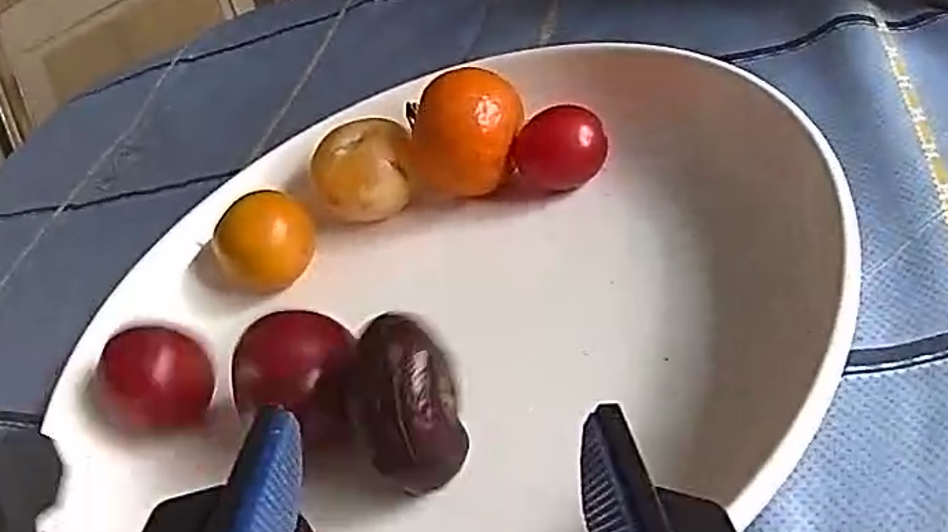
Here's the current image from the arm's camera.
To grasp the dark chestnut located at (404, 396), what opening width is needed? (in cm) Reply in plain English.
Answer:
Somewhere near 2.6 cm.
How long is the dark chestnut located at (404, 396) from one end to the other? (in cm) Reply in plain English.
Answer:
4.5 cm or so.
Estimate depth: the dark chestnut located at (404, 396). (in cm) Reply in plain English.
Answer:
19.3 cm from the camera.
